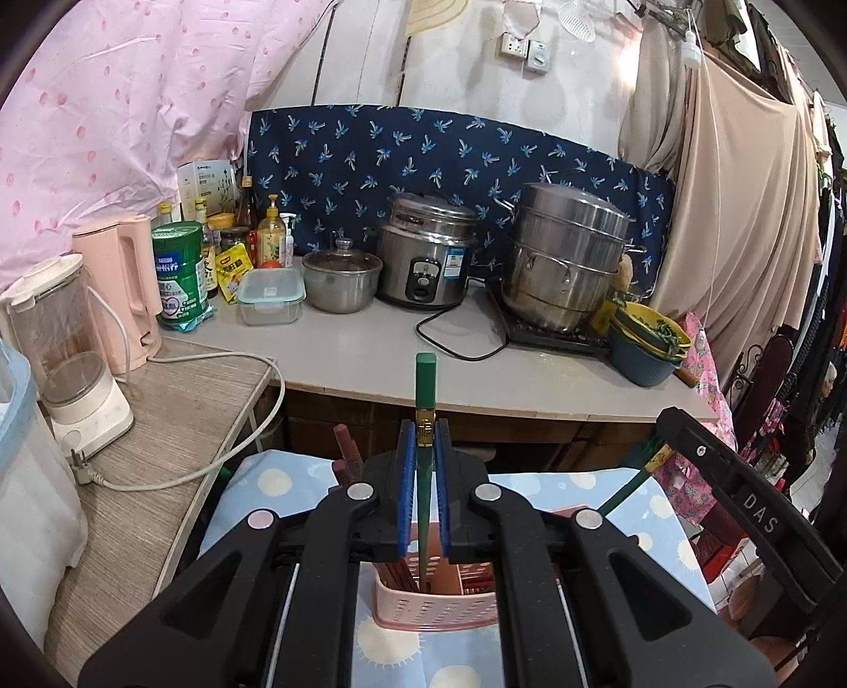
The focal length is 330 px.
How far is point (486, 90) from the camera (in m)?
0.81
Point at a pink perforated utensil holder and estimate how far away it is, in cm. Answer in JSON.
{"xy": [398, 610], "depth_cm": 19.6}
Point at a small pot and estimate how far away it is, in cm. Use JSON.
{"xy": [339, 278], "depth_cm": 67.1}
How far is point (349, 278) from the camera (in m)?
0.68
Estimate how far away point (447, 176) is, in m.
0.87
